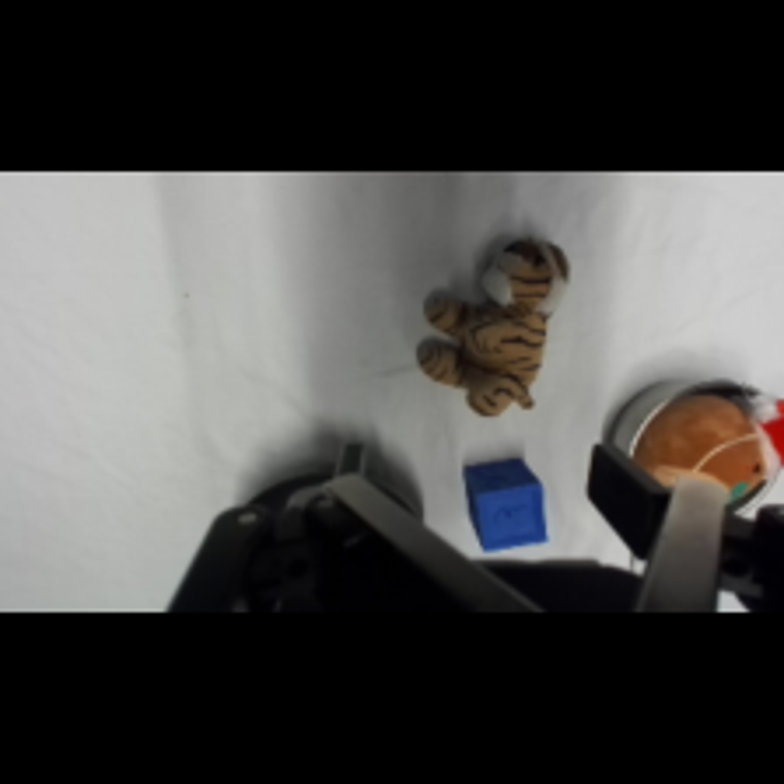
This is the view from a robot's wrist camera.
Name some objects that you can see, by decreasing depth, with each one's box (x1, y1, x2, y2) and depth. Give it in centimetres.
1. metal bowl: [606, 378, 780, 514]; 35.9 cm
2. blue cube: [466, 458, 546, 553]; 34.7 cm
3. orange plush toy: [634, 396, 766, 500]; 31.3 cm
4. tiger plush toy: [420, 242, 570, 416]; 30.1 cm

